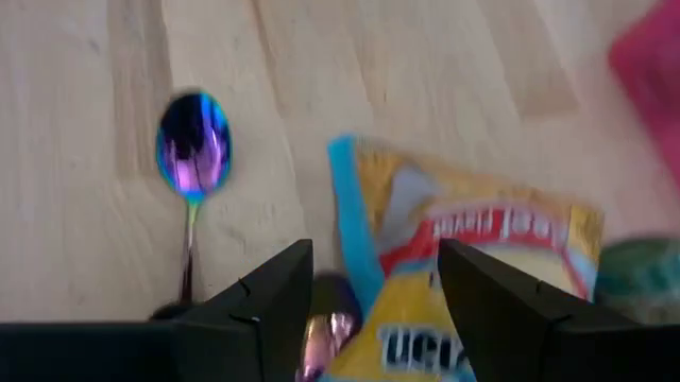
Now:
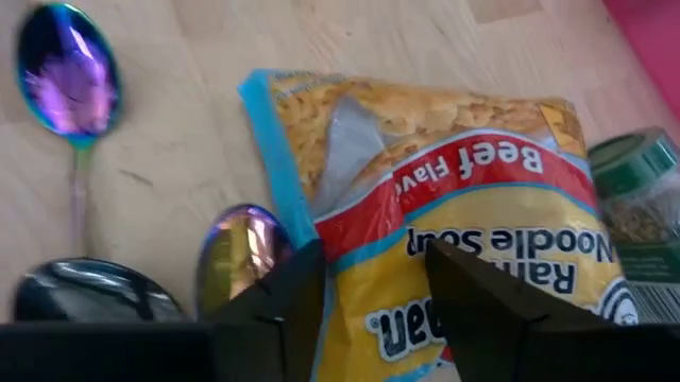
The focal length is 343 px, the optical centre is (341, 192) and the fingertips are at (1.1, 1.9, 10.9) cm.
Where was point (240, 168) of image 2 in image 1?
[315, 231]
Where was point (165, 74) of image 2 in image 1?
[262, 144]
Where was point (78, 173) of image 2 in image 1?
[188, 224]
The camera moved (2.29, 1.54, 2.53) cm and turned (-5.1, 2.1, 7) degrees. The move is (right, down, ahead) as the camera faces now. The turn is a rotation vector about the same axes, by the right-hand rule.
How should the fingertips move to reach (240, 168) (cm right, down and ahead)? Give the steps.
Same point in image 1: (315, 231)
Lens distortion: small
Corrected for the turn = (315, 231) rotated by (5.1, -2.1, -7) degrees = (306, 204)
Parallax in x = 306 - 240 = 66 px
Pixels from centre = 306 - 341 = -35 px
Depth = (focal length * move right - pixels from centre * move ahead) / parallax = (343 * 2.29 - (-35) * 2.53) / 66 = (785.47 - (-88.55)) / 66 = 874.02 / 66 = 13.2 cm
Right of the camera = (x - centre x) * depth / focal length = (240 - 341) * 13.2 / 343 = -3.9 cm
Down from the camera = (y - centre y) * depth / focal length = (168 - 192) * 13.2 / 343 = -0.9 cm
Offset = (right, down, depth) - fingertips = (-3.9, -0.9, 13.2) - (1.1, 1.9, 10.9) = (-5.0, -2.8, 2.3) cm
Is that point where the fingertips would close? no
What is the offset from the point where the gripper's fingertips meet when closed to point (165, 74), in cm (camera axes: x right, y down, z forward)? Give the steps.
Same point in image 1: (262, 144)
Lens distortion: small
Corrected for the turn = (262, 144) rotated by (5.1, -2.1, -7) degrees = (240, 123)
Parallax in x = 240 - 165 = 75 px
Pixels from centre = 240 - 341 = -101 px
Depth = (focal length * move right - pixels from centre * move ahead) / parallax = (343 * 2.29 - (-101) * 2.53) / 75 = (785.47 - (-255.53)) / 75 = 1041 / 75 = 13.9 cm
Right of the camera = (x - centre x) * depth / focal length = (165 - 341) * 13.9 / 343 = -7.1 cm
Down from the camera = (y - centre y) * depth / focal length = (74 - 192) * 13.9 / 343 = -4.8 cm
Offset = (right, down, depth) - fingertips = (-7.1, -4.8, 13.9) - (1.1, 1.9, 10.9) = (-8.2, -6.7, 3.0) cm
Is that point where the fingertips would close? no
